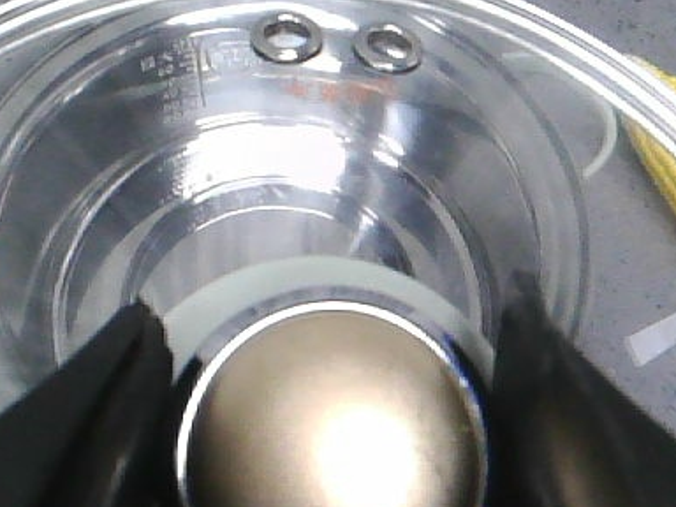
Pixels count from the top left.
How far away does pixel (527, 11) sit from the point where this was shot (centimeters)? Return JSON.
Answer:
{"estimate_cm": 18.6}
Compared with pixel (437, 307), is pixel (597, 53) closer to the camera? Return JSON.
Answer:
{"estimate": false}
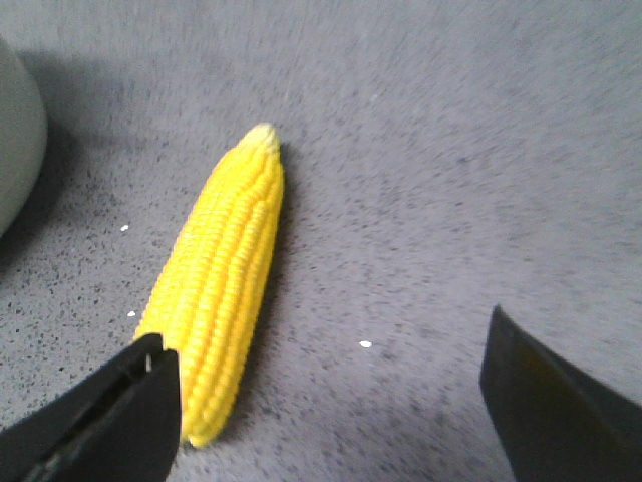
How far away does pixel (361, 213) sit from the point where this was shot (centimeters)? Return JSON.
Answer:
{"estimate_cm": 29.5}
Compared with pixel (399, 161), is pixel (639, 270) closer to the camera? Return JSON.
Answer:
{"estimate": true}
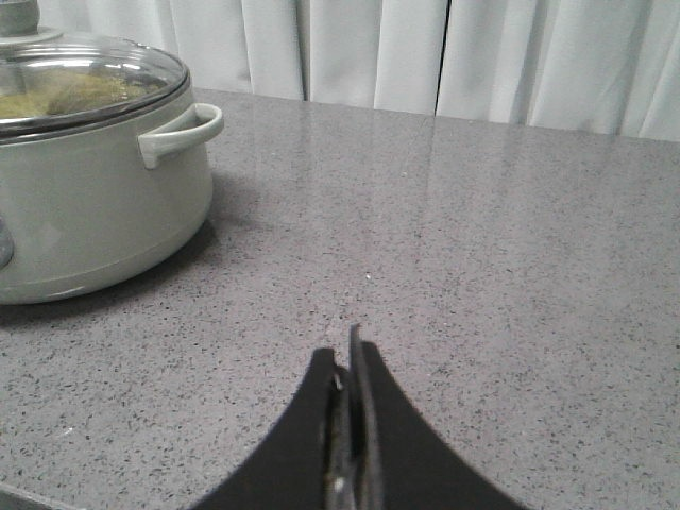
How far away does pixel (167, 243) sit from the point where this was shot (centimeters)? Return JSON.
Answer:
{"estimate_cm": 40.2}
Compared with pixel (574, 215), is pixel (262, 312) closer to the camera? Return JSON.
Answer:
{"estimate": true}
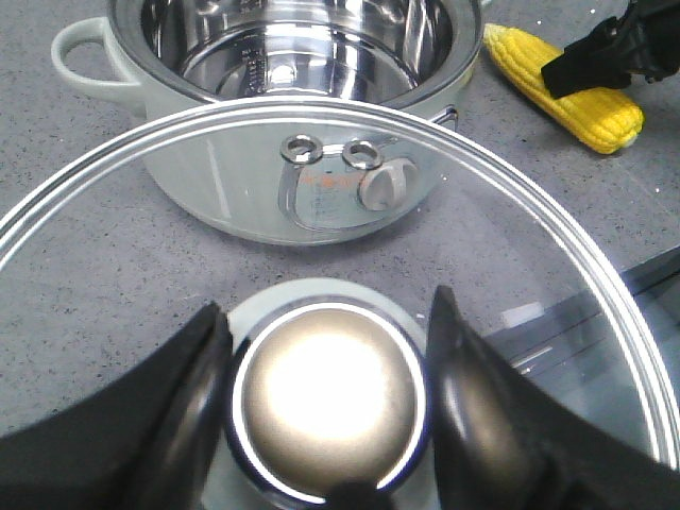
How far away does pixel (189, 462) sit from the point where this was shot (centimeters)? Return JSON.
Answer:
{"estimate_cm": 8.9}
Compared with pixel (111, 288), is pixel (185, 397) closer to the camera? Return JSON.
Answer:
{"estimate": true}
